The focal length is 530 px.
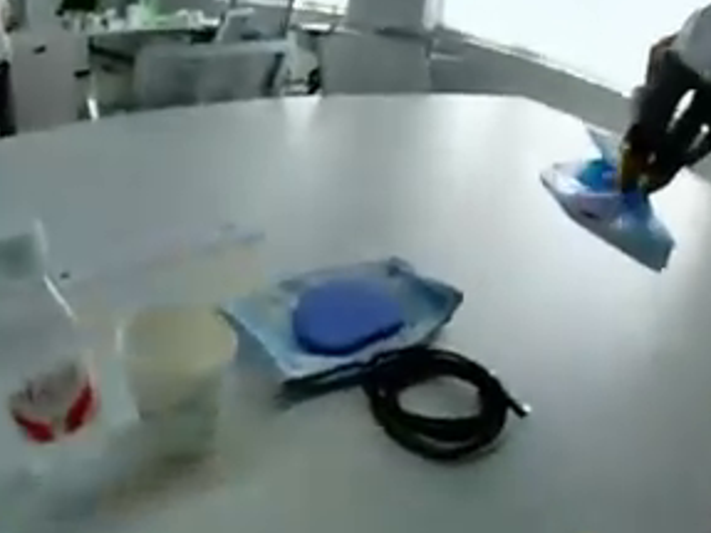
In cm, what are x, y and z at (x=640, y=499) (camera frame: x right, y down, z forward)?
(21.0, 16.4, 31.3)

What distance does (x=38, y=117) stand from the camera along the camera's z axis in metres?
2.537

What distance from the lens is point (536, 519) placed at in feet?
0.985

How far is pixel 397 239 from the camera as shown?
58.6 cm

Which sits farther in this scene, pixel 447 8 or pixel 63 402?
pixel 447 8

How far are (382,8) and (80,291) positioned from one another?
9.498 ft

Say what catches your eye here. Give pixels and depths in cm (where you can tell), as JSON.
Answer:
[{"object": "tissue pack", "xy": [610, 207], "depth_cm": 37.4}, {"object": "cable", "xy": [439, 400]}, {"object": "bottle", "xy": [38, 343], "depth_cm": 21.5}, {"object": "blue disc", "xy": [348, 316], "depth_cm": 44.0}, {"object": "cup", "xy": [177, 375], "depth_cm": 27.5}]

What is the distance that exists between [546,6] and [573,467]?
2426 millimetres

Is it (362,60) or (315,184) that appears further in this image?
(362,60)

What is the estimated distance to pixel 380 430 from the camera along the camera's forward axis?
35.7 centimetres

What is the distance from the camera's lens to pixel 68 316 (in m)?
0.224

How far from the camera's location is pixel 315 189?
673mm

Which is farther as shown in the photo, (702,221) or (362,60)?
(362,60)

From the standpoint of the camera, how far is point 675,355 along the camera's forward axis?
1.504 ft

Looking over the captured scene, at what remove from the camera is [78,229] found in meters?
0.548

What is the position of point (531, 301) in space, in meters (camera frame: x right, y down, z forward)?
(0.178, 0.033, 0.510)

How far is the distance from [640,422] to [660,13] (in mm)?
2113

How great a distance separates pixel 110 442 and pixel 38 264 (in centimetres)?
16.6
